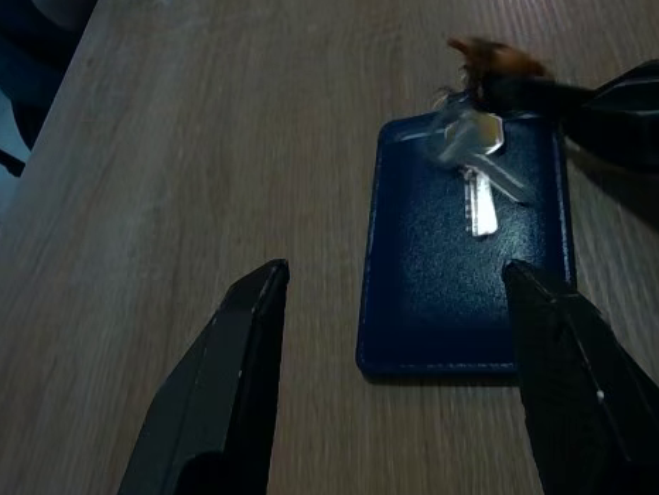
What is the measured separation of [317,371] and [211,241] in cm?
9.4

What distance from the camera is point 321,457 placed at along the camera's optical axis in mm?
192

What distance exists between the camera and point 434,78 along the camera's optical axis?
0.833ft

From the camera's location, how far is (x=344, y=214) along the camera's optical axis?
23.9 centimetres

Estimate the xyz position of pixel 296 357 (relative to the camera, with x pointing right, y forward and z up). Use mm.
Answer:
(-12, 216, -41)

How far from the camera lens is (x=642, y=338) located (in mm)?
161

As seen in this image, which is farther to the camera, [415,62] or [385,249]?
[415,62]

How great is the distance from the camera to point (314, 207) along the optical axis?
0.819 feet

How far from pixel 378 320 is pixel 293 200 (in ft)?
0.27

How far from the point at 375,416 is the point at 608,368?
124 millimetres

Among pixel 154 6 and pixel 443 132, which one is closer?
pixel 443 132

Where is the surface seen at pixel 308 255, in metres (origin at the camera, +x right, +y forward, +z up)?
(-0.008, 0.238, -0.003)

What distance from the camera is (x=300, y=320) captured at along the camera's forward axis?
8.79 inches

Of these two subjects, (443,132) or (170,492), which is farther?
(443,132)

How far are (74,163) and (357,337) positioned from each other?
25.7 centimetres

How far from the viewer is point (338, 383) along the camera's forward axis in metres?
0.20

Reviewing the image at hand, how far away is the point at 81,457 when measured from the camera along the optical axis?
0.24m

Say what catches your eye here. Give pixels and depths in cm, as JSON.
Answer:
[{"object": "dark blue card holder", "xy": [468, 253], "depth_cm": 19.7}]
